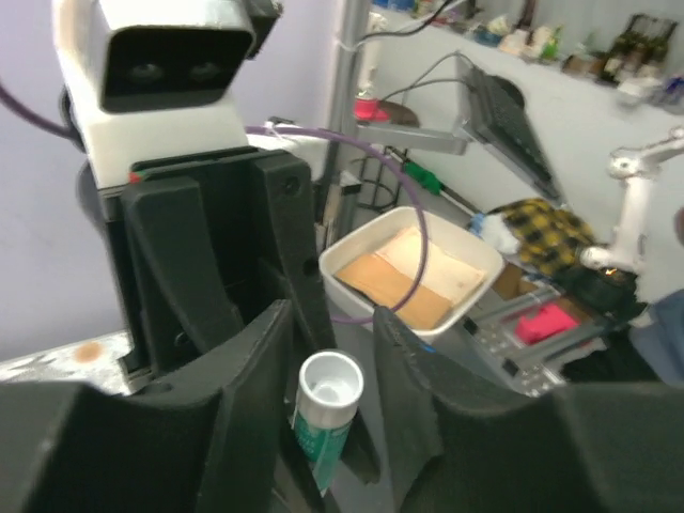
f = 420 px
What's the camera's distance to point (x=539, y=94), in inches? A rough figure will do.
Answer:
89in or so.
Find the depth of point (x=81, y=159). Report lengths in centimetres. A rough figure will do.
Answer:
About 55cm.
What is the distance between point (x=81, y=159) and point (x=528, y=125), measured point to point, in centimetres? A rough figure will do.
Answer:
My estimate is 66cm.
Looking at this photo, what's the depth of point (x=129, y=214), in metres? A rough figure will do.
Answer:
0.13m from the camera.
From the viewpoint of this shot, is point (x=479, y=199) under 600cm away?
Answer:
yep
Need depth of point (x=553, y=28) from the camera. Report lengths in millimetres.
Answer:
The depth is 2334mm.
